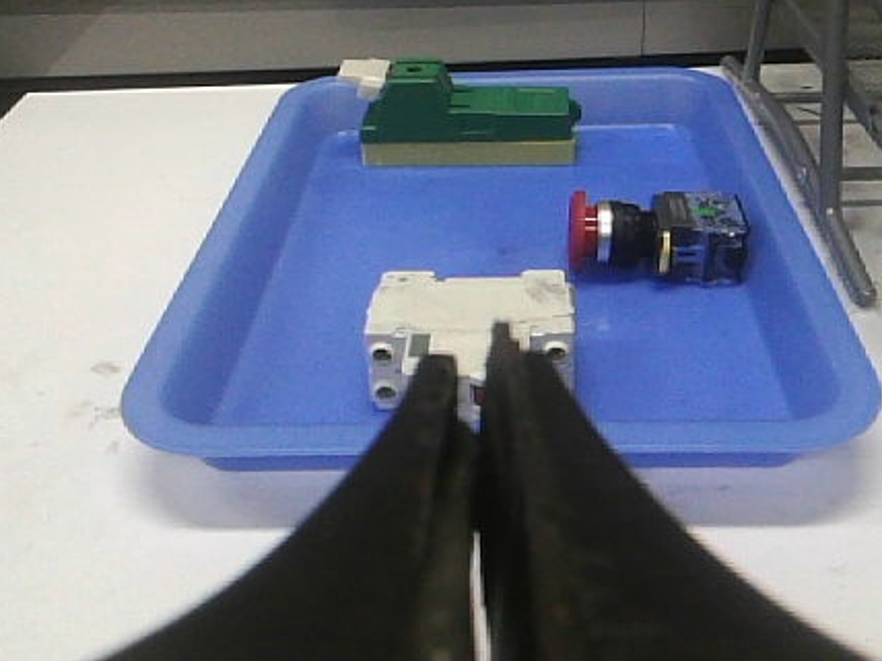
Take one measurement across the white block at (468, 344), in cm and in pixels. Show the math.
Real span ≈ 7.5 cm
Edges: (367, 344), (573, 344)
Apparent span = 573 − 367 = 206 px
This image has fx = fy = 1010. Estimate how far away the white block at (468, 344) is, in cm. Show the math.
Depth = focal length × real span / apparent span = 1010 × 7.5 / 206 = 36.8 cm
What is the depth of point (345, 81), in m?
0.553
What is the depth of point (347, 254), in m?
0.482
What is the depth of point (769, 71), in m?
0.664
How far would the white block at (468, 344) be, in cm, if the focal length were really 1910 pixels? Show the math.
Depth = focal length × real span / apparent span = 1910 × 7.5 / 206 = 69.5 cm
